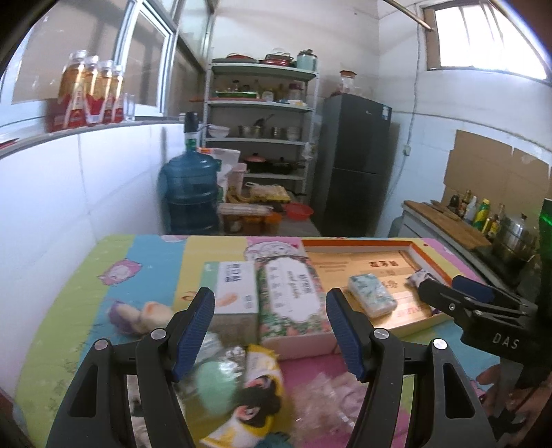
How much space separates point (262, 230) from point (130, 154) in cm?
70.6

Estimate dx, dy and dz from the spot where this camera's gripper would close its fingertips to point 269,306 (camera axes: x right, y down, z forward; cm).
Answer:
(-0.3, 4.1, 9.1)

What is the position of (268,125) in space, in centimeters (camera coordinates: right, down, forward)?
(-4.1, -115.0, 200.6)

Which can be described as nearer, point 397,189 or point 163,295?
point 163,295

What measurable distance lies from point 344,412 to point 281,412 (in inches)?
2.46

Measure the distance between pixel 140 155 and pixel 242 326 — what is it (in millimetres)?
720

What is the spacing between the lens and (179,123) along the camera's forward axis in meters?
1.039

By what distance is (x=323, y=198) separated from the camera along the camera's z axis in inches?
79.78

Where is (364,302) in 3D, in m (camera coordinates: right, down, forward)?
(0.132, 0.095, 0.276)

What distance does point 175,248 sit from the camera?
1.302 ft

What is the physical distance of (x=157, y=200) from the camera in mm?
831

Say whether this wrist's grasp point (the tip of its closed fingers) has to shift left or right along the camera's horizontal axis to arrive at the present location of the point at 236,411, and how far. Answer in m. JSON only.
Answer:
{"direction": "left", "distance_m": 0.029}

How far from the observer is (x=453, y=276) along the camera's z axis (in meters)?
0.372

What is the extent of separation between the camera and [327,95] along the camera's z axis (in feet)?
6.303

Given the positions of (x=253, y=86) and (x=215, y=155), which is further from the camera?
(x=253, y=86)

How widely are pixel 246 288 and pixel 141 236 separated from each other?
0.340 m

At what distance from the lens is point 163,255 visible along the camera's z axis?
372 millimetres

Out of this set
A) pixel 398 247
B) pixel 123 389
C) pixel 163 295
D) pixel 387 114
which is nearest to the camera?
pixel 123 389

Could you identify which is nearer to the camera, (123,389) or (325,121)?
(123,389)

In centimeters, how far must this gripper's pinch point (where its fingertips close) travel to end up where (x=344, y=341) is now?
5.8

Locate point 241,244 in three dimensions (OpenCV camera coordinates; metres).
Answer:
(-0.063, 0.017, 0.435)

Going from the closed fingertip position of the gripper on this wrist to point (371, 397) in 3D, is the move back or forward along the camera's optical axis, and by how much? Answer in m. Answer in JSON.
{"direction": "back", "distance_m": 0.086}

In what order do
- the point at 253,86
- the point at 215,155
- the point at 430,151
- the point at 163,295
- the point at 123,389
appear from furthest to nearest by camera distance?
the point at 253,86
the point at 430,151
the point at 215,155
the point at 163,295
the point at 123,389

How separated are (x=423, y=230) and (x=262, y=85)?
6.442 ft

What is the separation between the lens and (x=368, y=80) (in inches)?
72.85

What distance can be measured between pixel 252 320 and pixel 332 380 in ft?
0.378

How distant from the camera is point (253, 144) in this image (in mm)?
2068
